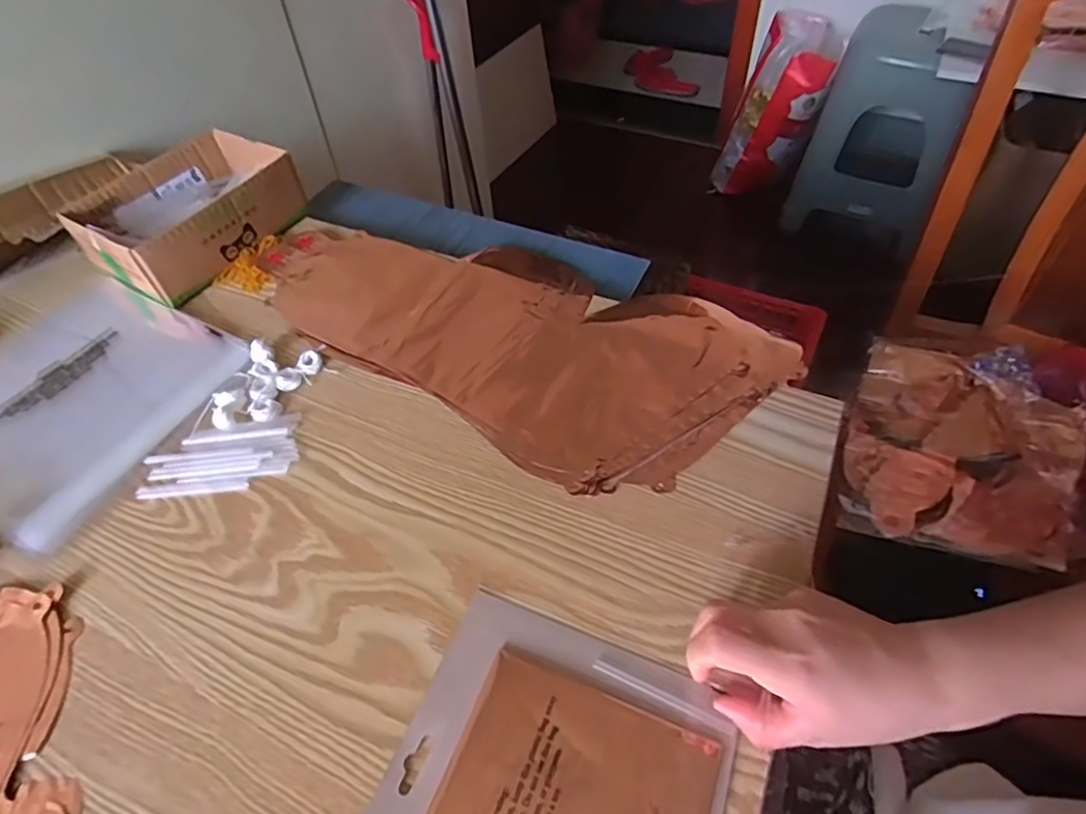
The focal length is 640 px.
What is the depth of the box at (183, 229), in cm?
64.9
